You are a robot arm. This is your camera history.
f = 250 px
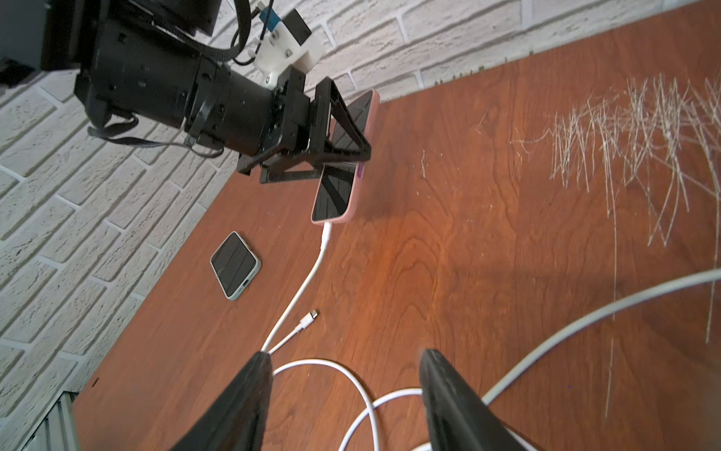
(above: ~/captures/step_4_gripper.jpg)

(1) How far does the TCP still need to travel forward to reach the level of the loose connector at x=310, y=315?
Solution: Around 16.6 centimeters to go.
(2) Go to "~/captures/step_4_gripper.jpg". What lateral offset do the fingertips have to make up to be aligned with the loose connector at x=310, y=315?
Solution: Around 4.8 centimeters to the left.
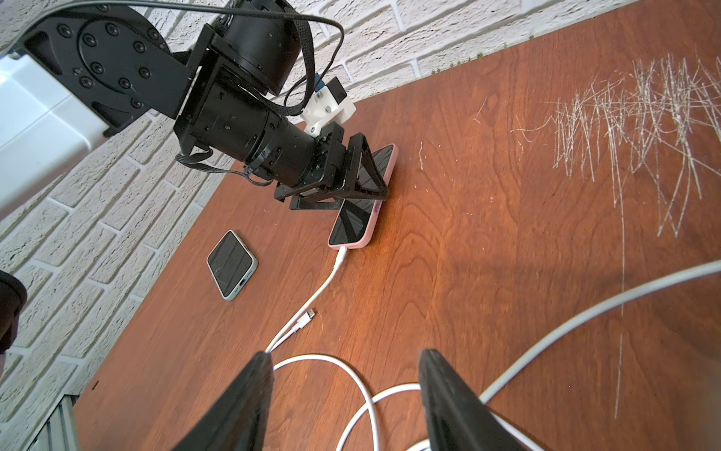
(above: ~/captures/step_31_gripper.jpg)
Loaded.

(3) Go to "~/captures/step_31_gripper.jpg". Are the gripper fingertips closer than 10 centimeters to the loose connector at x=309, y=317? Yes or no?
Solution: no
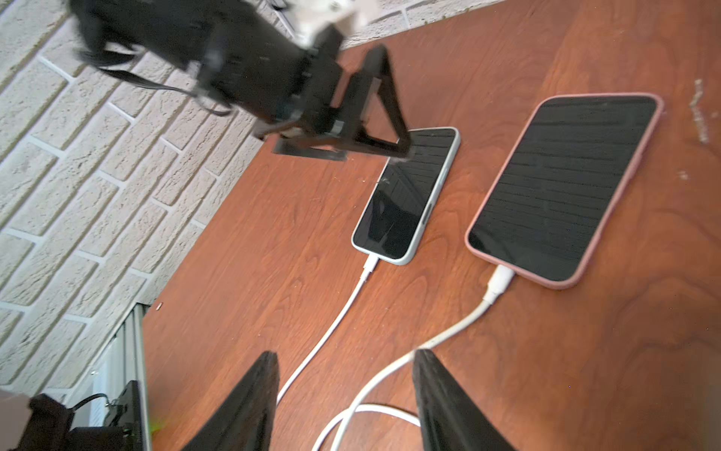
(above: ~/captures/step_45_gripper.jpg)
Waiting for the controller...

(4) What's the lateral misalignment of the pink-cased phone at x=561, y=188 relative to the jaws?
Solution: 15.8 centimeters to the right, more or less.
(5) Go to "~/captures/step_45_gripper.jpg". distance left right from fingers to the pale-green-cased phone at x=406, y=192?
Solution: Close to 6.1 centimeters to the right.
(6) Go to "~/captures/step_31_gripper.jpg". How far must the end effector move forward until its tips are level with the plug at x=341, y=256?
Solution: Close to 20.0 centimeters.
